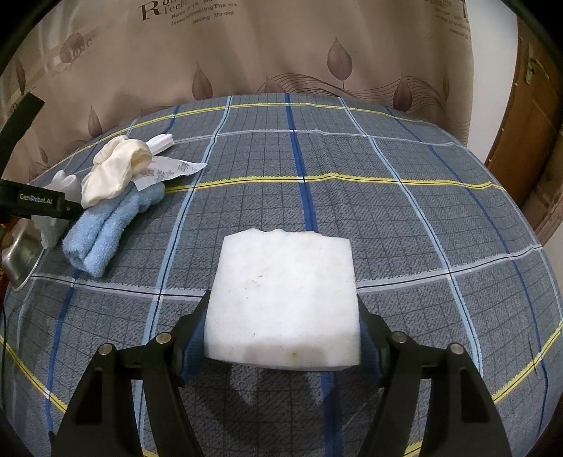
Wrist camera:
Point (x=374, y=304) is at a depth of 12 centimetres.
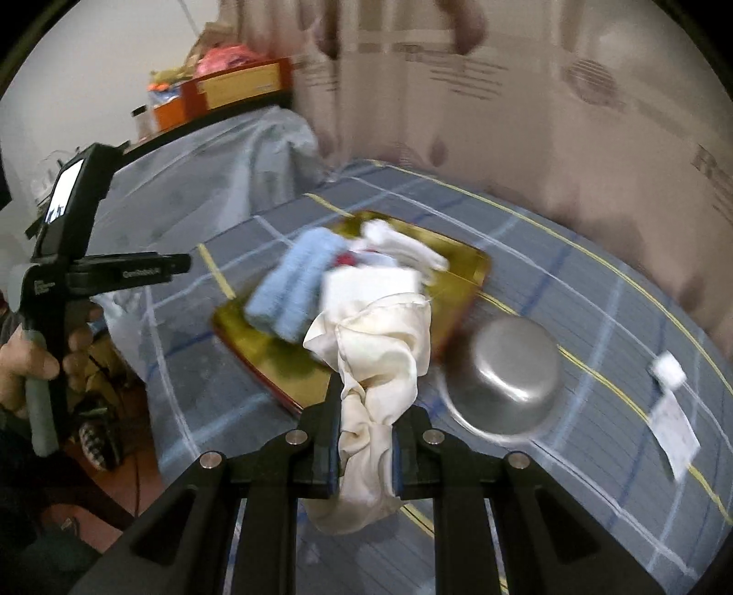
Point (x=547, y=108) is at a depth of 28 centimetres.
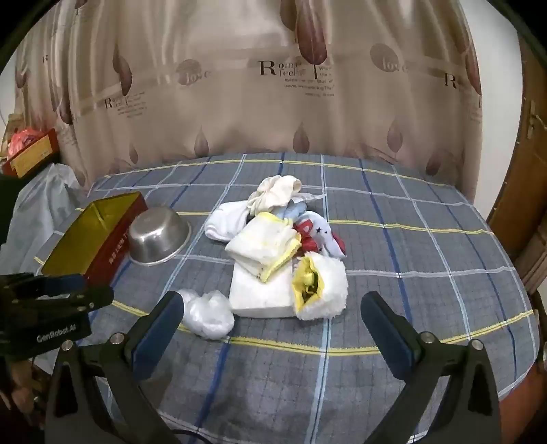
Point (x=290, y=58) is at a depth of 38 centimetres.
